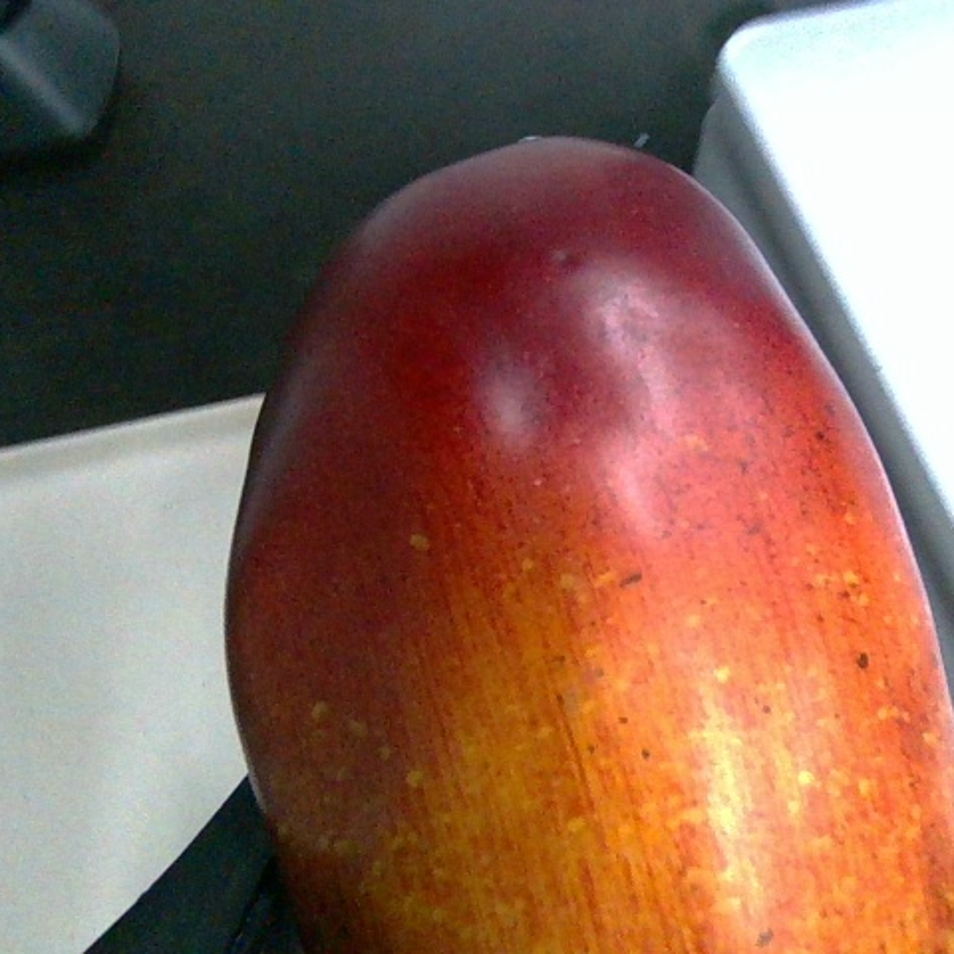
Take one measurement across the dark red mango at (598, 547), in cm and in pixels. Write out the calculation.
Actual span ≈ 5.8 cm
Endpoints: (233, 547), (907, 547)
Span in the image = 907 − 233 = 674 px
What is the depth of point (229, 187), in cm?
33.9
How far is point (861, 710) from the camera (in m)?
0.06
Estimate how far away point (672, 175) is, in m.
0.08
